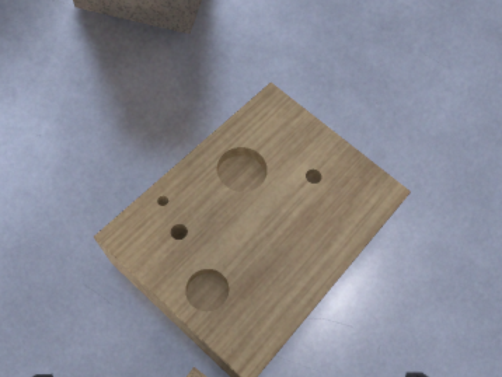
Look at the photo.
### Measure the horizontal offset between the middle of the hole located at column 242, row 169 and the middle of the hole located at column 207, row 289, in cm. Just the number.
6.1

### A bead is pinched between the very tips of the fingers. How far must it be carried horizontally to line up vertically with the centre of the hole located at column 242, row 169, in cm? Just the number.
10.1

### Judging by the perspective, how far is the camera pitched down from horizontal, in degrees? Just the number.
64

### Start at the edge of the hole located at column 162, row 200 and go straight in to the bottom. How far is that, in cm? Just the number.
0.7

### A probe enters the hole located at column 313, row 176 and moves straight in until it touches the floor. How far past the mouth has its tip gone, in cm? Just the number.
0.8

